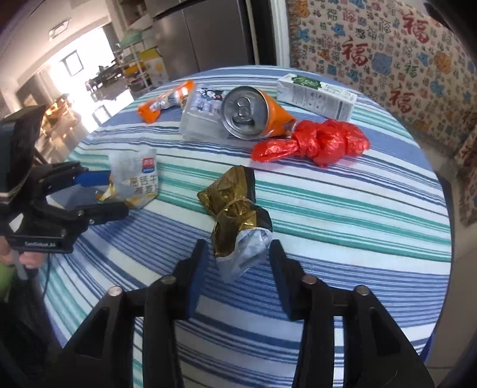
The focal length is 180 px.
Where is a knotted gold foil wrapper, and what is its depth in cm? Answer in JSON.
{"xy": [235, 209], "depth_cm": 11.2}
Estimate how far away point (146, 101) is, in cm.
33.4
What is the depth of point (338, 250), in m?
0.124
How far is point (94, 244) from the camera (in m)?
0.155
